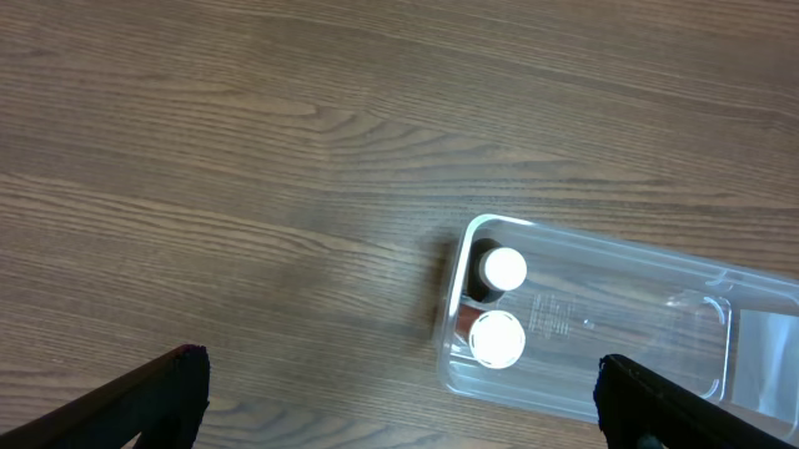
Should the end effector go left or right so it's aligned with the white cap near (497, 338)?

Right

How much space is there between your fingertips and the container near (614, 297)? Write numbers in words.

Thirty-seven centimetres

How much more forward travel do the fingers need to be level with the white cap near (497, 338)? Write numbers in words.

Twelve centimetres

